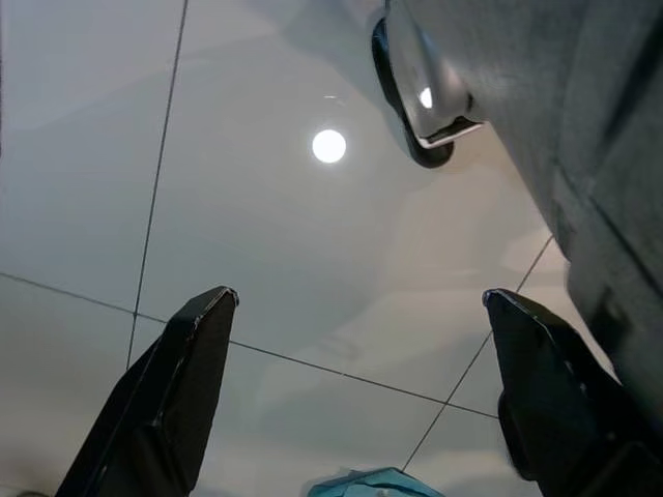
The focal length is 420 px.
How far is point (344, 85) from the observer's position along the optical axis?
56.6cm

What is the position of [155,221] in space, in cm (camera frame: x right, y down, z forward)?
(-28.2, -3.7, 66.7)

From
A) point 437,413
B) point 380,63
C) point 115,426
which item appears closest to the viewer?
point 115,426

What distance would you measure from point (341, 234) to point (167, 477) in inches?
23.31

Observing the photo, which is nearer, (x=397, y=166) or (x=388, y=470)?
(x=397, y=166)

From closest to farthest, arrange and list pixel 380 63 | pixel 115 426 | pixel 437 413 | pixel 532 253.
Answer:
pixel 115 426, pixel 380 63, pixel 532 253, pixel 437 413

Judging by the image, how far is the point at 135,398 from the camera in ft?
0.229

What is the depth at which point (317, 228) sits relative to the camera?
2.165 ft

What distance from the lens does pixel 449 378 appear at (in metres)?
0.787

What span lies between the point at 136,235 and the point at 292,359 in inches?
13.76

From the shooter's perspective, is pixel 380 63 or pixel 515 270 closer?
pixel 380 63

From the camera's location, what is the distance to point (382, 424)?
2.719ft

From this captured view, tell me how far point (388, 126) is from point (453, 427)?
0.603 m

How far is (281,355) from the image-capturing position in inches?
30.40

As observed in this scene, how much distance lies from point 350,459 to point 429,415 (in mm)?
198

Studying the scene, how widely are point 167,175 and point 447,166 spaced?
0.419 m

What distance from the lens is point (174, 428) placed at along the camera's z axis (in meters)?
0.073

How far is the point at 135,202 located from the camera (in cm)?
65.6

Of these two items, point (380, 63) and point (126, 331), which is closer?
point (380, 63)

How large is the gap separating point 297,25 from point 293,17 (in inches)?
0.43

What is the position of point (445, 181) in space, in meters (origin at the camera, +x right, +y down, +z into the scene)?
(0.168, -0.092, 0.618)

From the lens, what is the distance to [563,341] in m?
0.080

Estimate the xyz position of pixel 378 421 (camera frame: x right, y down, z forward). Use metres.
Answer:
(0.093, 0.355, 0.827)
